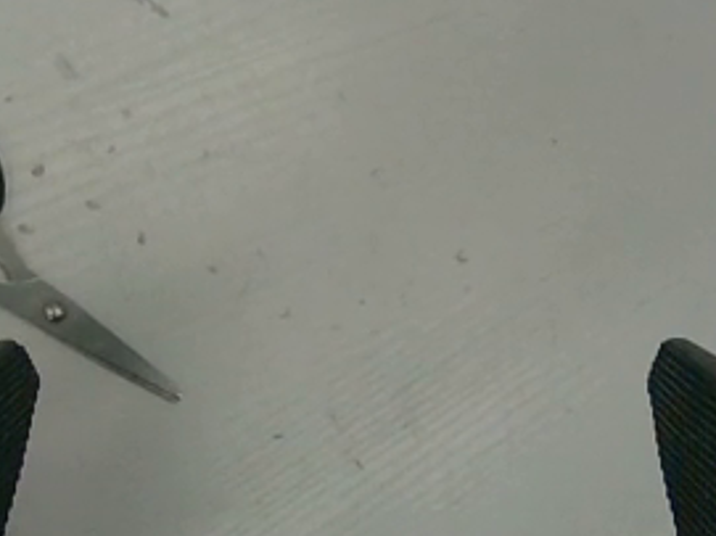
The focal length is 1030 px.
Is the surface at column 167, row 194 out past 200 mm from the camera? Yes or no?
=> Yes
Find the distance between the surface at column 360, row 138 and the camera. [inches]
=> 11.8 in
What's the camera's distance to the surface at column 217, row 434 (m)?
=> 0.277 m
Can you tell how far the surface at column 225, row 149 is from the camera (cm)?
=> 28.7 cm
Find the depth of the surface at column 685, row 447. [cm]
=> 13.4 cm
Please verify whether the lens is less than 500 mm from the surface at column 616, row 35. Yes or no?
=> Yes
